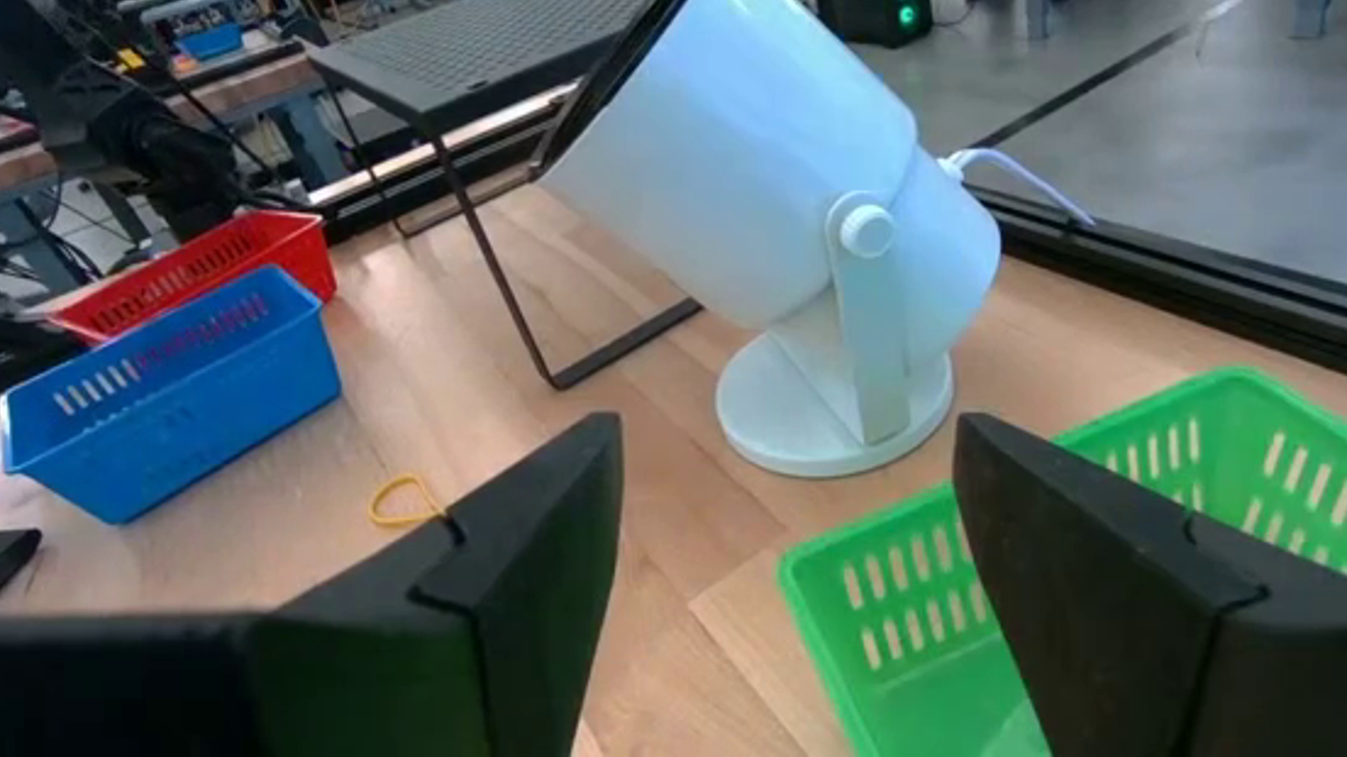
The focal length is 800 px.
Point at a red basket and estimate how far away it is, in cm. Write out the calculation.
Pixel: (118, 308)
Endpoints: (92, 293), (325, 249)
Size in the image = sqrt((325 - 92)^2 + (293 - 249)^2) = 237 px
Physical size: about 16.0 cm
Distance = focal length * physical size / size in the image = 800 * 16.0 / 237 = 54.0 cm
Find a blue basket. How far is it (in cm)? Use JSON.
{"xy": [145, 413], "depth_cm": 38.3}
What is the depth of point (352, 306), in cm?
56.0
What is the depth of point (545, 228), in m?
0.591
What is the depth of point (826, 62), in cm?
24.8
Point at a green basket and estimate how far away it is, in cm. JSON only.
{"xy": [1223, 443], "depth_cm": 23.6}
